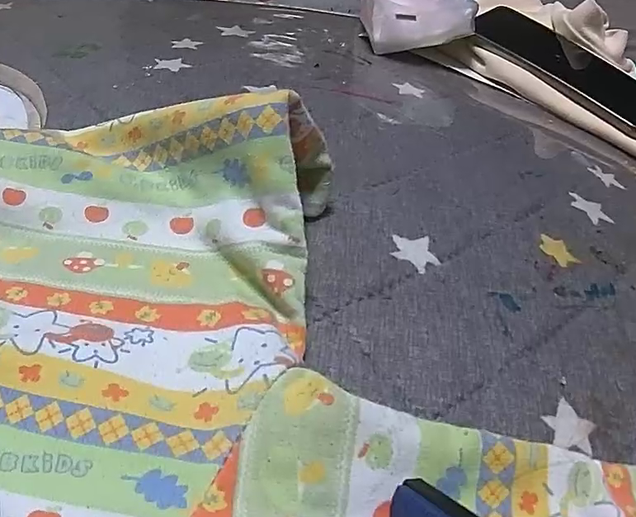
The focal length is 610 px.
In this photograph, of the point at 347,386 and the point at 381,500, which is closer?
the point at 381,500

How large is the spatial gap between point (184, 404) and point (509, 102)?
0.351 metres

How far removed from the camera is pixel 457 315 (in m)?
0.229

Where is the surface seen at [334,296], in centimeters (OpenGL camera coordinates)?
(0.6, -1.4, -22.6)

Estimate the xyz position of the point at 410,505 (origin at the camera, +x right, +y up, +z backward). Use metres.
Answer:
(0.022, -0.054, -0.129)

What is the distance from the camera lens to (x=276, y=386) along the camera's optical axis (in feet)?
0.545

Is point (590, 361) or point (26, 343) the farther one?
point (590, 361)

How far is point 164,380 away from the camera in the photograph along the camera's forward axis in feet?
0.567

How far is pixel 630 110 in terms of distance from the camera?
410 millimetres

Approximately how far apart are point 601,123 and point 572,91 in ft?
0.111

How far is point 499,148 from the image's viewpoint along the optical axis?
35.6 centimetres

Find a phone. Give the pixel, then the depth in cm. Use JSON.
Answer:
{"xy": [571, 69], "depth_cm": 43.9}

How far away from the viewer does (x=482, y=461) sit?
0.162m

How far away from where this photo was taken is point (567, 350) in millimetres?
224

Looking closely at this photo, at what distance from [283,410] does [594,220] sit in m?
0.230

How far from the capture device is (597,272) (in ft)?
0.888

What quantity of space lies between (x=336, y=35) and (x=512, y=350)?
1.137 feet

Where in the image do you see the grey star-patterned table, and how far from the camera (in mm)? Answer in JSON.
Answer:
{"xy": [479, 282], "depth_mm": 248}

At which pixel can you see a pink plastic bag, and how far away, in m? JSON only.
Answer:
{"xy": [414, 0], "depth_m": 0.425}

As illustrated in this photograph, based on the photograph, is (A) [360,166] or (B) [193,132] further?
(A) [360,166]
